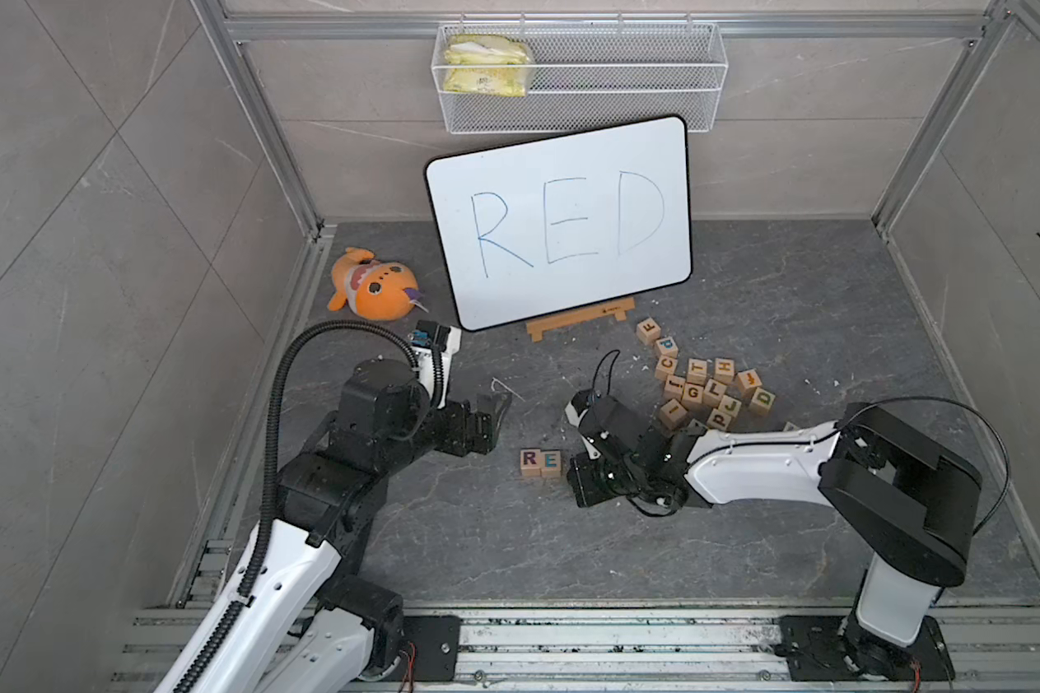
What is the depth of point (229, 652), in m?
0.43
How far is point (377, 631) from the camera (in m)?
0.64
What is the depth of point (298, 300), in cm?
114.2
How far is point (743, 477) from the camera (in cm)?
58.4
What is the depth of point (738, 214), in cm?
127.7
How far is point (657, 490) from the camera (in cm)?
66.6
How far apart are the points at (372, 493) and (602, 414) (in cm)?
28.5
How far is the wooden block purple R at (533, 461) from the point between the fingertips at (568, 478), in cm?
5.8
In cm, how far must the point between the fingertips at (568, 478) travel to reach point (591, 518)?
6.5
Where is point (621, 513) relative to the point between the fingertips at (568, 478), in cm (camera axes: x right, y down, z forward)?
7.6, 4.2, -2.5
